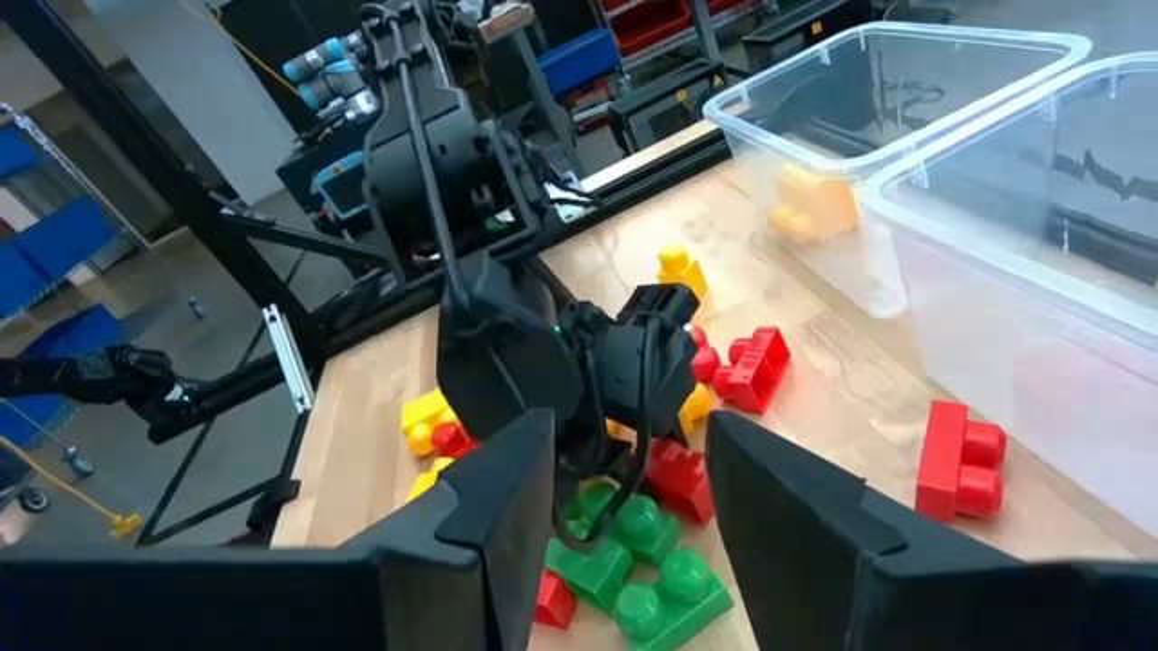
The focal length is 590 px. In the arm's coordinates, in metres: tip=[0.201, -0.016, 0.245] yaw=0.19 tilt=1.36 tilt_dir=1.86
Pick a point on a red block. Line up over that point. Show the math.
Red block: at (963, 452)
Where the gripper would land: below the image
Gap right in the image ≈ 0.112 m
Gap up in the image ≈ 0.150 m
Image right, in the arm's axes = (cos(yaw), sin(yaw)) = (cos(0.19), sin(0.19)) = (0.982, 0.189)
Image up, in the arm's axes = (-sin(yaw), cos(yaw)) = (-0.189, 0.982)
Move = gap right * image right + gap up * image up = 0.112 * (0.982, 0.189) + 0.150 * (-0.189, 0.982) = (0.082, 0.168) m
New position = tip + move = (0.201, -0.016) + (0.082, 0.168) = (0.283, 0.152) m
Distance to move = sqrt(0.082^2 + 0.168^2) = 0.187 m
Lined up before the move (within 0.02 m)? 0.187 >= 0.02, so no
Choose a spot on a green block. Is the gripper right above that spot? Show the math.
Green block: at (664, 612)
Where the gripper would land: below the image
Gap right in the image ≈ -0.072 m
Gap up in the image ≈ 0.106 m
Image right, in the arm's axes = (cos(yaw), sin(yaw)) = (cos(0.19), sin(0.19)) = (0.982, 0.189)
Image up, in the arm's axes = (-sin(yaw), cos(yaw)) = (-0.189, 0.982)
Move = gap right * image right + gap up * image up = -0.072 * (0.982, 0.189) + 0.106 * (-0.189, 0.982) = (-0.091, 0.090) m
New position = tip + move = (0.201, -0.016) + (-0.091, 0.090) = (0.110, 0.074) m
Distance to move = sqrt((-0.091)^2 + 0.090^2) = 0.128 m
Lined up (within 0.02 m)? 0.128 >= 0.02, so no
